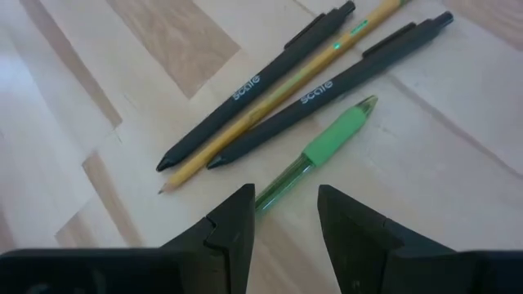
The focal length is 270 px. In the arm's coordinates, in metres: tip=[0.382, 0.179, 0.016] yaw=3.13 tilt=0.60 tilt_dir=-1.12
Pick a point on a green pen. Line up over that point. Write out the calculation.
Green pen: pixel (324, 146)
Going straight down, the gripper lands at: (300, 194)
Gap right in the image ≈ 0.014 m
Gap up in the image ≈ 0.023 m
Image right, in the arm's axes = (cos(yaw), sin(yaw)) = (cos(3.13), sin(3.13)) = (-1.000, 0.012)
Image up, in the arm's axes = (-sin(yaw), cos(yaw)) = (-0.012, -1.000)
Move = gap right × image right + gap up × image up = 0.014 × (-1.000, 0.012) + 0.023 × (-0.012, -1.000) = (-0.014, -0.023) m
New position = tip + move = (0.382, 0.179) + (-0.014, -0.023) = (0.368, 0.156) m
Length of the move = √((-0.014)² + (-0.023)²) = 0.027 m
Lined up already (within 0.02 m)? 0.027 ≥ 0.02, so no
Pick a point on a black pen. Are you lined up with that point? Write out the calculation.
Black pen: pixel (413, 36)
Going straight down, the gripper lands at: (300, 194)
Gap right in the image ≈ 0.058 m
Gap up in the image ≈ 0.077 m
Image right, in the arm's axes = (cos(yaw), sin(yaw)) = (cos(3.13), sin(3.13)) = (-1.000, 0.012)
Image up, in the arm's axes = (-sin(yaw), cos(yaw)) = (-0.012, -1.000)
Move = gap right × image right + gap up × image up = 0.058 × (-1.000, 0.012) + 0.077 × (-0.012, -1.000) = (-0.059, -0.076) m
New position = tip + move = (0.382, 0.179) + (-0.059, -0.076) = (0.323, 0.103) m
Length of the move = √((-0.059)² + (-0.076)²) = 0.096 m
Lined up (within 0.02 m)? 0.096 ≥ 0.02, so no
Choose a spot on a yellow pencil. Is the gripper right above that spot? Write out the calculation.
Yellow pencil: pixel (178, 180)
Going straight down, the gripper lands at: (300, 194)
Gap right in the image ≈ -0.071 m
Gap up in the image ≈ 0.008 m
Image right, in the arm's axes = (cos(yaw), sin(yaw)) = (cos(3.13), sin(3.13)) = (-1.000, 0.012)
Image up, in the arm's axes = (-sin(yaw), cos(yaw)) = (-0.012, -1.000)
Move = gap right × image right + gap up × image up = -0.071 × (-1.000, 0.012) + 0.008 × (-0.012, -1.000) = (0.071, -0.009) m
New position = tip + move = (0.382, 0.179) + (0.071, -0.009) = (0.453, 0.170) m
Length of the move = √(0.071² + (-0.009)²) = 0.072 m
Lined up (within 0.02 m)? 0.072 ≥ 0.02, so no
